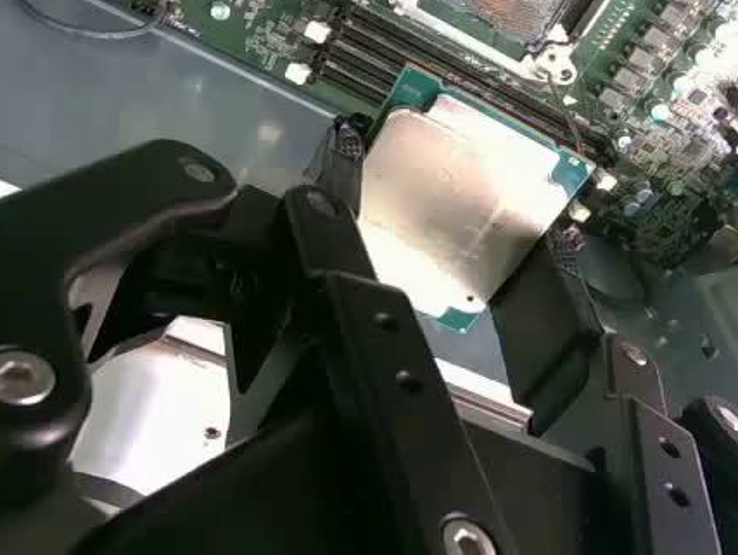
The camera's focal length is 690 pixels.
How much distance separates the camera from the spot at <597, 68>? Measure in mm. about 295 mm
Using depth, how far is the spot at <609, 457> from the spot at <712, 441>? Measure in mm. about 26 mm
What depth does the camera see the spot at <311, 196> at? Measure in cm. about 11.8 cm
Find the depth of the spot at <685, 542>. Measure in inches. about 3.0 in
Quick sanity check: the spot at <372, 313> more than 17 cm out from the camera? no
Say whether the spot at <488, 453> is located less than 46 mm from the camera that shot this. no
